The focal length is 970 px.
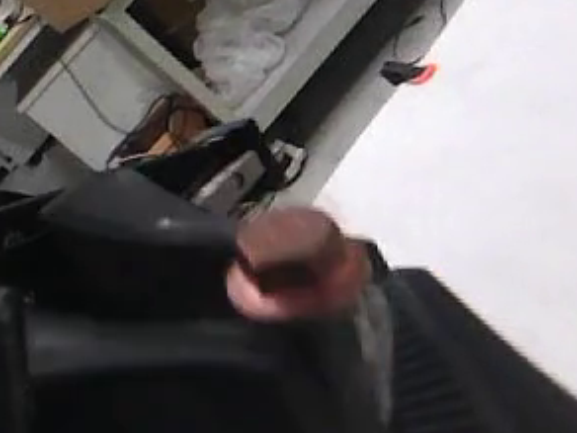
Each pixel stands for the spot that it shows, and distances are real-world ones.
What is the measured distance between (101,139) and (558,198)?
129.8 cm

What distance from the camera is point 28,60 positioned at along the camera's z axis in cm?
179.9

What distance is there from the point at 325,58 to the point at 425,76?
0.857 meters

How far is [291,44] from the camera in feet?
4.962

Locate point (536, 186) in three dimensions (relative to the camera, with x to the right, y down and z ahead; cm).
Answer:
(12.5, -1.6, 51.3)

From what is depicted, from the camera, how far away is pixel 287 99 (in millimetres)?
1489

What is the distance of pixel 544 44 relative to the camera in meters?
0.577

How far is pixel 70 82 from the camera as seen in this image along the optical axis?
1.645 metres

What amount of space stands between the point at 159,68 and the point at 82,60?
174mm

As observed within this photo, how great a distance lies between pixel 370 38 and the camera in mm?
1552

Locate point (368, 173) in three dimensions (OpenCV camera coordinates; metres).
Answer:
(0.050, -0.028, 0.623)

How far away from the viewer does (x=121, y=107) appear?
166.8 cm

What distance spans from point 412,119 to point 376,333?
52.5 cm

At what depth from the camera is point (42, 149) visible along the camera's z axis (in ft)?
6.914

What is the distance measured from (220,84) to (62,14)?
27.8cm

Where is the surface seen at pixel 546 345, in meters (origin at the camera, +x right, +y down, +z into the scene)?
(0.111, 0.054, 0.452)

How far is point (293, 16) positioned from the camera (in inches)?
60.08
